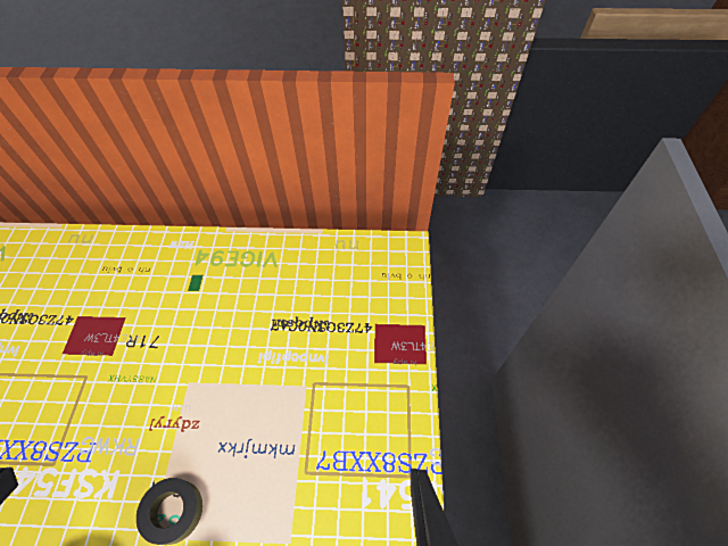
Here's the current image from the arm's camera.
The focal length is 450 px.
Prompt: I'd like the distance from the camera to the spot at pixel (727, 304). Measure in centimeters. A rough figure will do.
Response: 40cm, roughly.

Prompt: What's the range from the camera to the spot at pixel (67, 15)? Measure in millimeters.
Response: I'd estimate 2178mm.

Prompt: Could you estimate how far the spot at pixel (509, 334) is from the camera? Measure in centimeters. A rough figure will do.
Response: Roughly 127cm.

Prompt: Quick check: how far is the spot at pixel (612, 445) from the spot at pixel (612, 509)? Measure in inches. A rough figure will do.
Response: Best guess: 3in.

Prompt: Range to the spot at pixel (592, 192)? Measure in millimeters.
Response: Maybe 1546mm.

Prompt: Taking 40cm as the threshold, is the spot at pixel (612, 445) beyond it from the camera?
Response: yes

